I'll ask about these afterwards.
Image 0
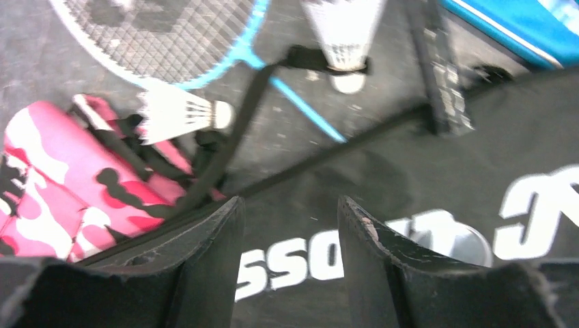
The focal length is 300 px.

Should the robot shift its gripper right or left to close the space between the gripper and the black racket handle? right
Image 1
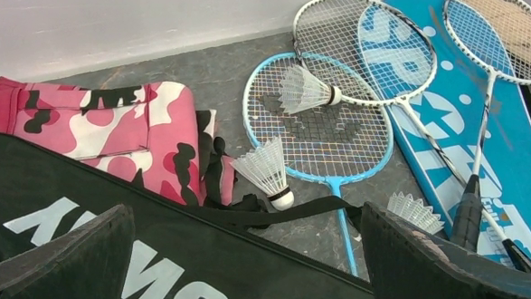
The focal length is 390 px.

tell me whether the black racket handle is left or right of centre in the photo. right
